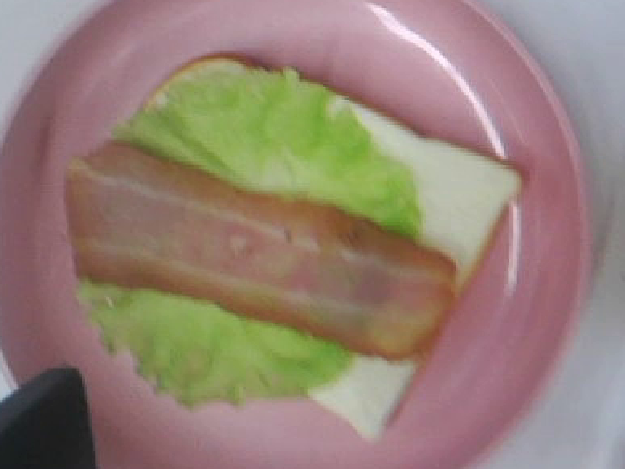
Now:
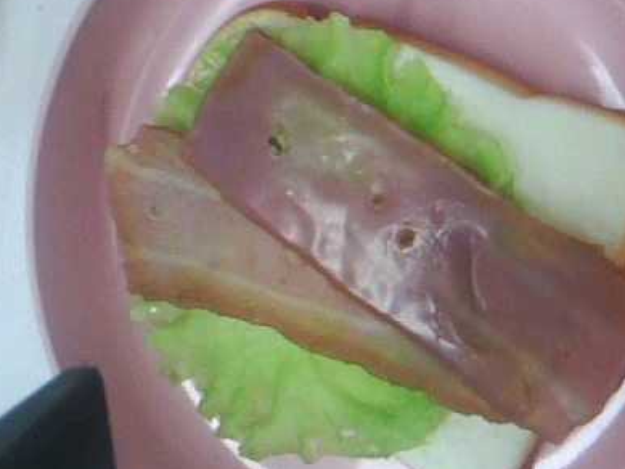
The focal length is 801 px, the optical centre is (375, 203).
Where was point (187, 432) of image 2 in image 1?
[125, 392]
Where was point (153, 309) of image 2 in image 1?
[98, 292]
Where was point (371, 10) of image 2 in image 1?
[301, 66]
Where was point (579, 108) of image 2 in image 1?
[457, 147]
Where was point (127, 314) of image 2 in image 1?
[73, 297]
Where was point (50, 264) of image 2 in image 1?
[5, 253]
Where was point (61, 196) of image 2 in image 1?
[15, 195]
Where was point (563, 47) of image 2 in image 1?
[439, 105]
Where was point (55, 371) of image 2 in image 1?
[7, 346]
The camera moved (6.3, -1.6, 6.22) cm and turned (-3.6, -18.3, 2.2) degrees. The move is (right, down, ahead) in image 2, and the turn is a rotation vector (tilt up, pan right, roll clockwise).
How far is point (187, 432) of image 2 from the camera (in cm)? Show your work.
Same point in image 1: (125, 392)
Lens distortion: small
Corrected for the turn = (125, 392) rotated by (3.6, 18.3, -2.2) degrees = (396, 336)
Shift in x = 396 - 187 = 209 px
Pixels from centre = 396 - 375 = 21 px
Depth = (focal length · move right - pixels from centre · move ahead) / shift = (801 · 6.3 - 21 · 6.22) / 209 = (5046.3 - 130.62) / 209 = 4915.68 / 209 = 23.5 cm
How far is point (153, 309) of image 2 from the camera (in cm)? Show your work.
Same point in image 1: (98, 292)
Lens distortion: small
Corrected for the turn = (98, 292) rotated by (3.6, 18.3, -2.2) degrees = (367, 243)
Shift in x = 367 - 153 = 214 px
Pixels from centre = 367 - 375 = -8 px
Depth = (focal length · move right - pixels from centre · move ahead) / shift = (801 · 6.3 - (-8) · 6.22) / 214 = (5046.3 - (-49.76)) / 214 = 5096.06 / 214 = 23.8 cm
